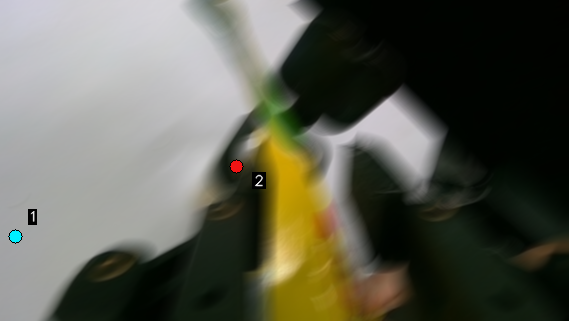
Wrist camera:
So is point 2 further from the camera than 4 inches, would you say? yes
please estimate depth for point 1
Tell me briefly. Close to 7.7 inches.
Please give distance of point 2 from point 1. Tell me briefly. Roughly 6.2 inches in a straight line.
